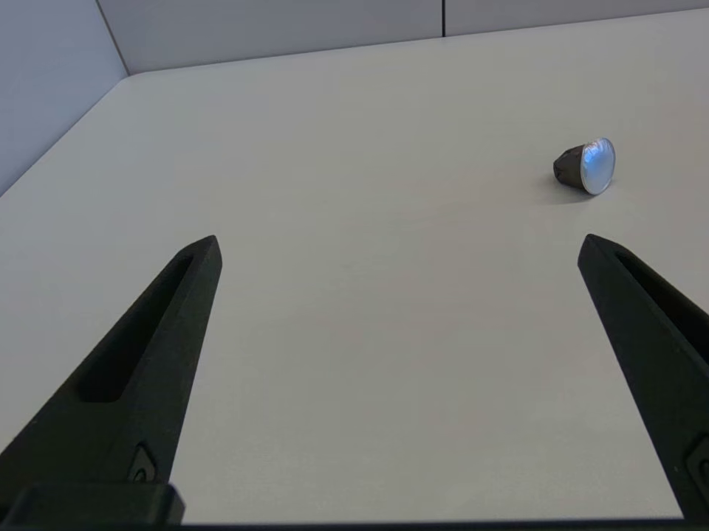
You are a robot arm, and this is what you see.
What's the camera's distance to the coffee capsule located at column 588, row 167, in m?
0.293 meters
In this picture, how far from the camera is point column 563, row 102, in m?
0.411 meters
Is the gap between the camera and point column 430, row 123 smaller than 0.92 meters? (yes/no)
yes
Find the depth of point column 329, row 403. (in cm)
21.3 centimeters
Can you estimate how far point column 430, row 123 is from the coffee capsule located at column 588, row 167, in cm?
15.8 centimeters
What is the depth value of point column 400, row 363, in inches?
8.8 inches
